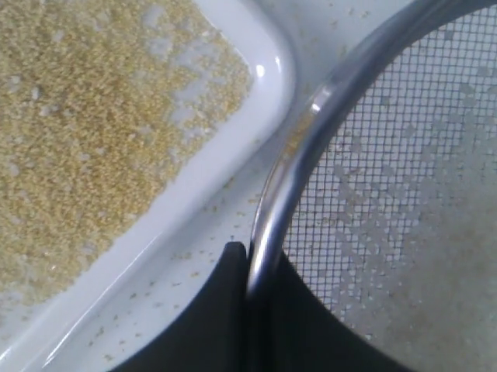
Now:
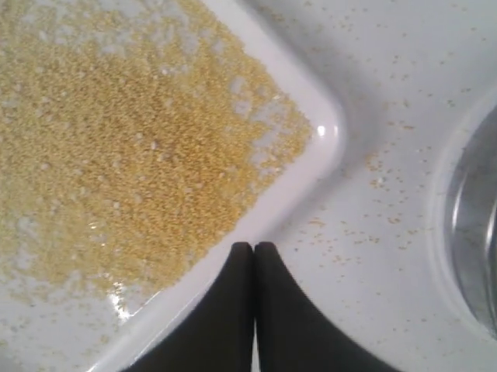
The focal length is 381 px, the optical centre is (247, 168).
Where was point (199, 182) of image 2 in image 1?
[100, 146]
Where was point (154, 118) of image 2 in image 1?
[37, 56]
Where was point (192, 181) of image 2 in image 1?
[91, 145]
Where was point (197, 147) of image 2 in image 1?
[97, 98]
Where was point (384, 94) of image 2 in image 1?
[339, 37]
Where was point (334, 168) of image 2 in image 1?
[281, 131]
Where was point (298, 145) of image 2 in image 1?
[233, 98]
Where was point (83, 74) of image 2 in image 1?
out of view
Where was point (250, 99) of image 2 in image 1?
[170, 35]
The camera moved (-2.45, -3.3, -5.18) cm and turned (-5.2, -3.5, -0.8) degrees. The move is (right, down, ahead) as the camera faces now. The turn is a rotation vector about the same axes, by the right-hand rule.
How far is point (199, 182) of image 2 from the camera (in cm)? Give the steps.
In image 1: (100, 146)
Lens distortion: small
Without the rotation = (100, 146) rotated by (5.2, 3.5, 0.8) degrees = (125, 110)
Disparity in x = 125 - 199 = -74 px
Pixels from centre = 125 - 247 = -122 px
Depth = (focal length * move right - pixels from centre * move ahead) / disparity = (381 * (-2.45) - (-122) * (-5.18)) / (-74) = (-933.45 - 631.96) / (-74) = -1565.41 / (-74) = 21.2 cm
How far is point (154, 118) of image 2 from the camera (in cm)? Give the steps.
In image 1: (37, 56)
Lens distortion: small
Without the rotation = (37, 56) rotated by (5.2, 3.5, 0.8) degrees = (62, 19)
Disparity in y = 19 - 118 = -99 px
Pixels from centre = 19 - 168 = -149 px
Depth = (focal length * move down - pixels from centre * move ahead) / disparity = (381 * (-3.3) - (-149) * (-5.18)) / (-99) = (-1257.3 - 771.82) / (-99) = -2029.12 / (-99) = 20.5 cm
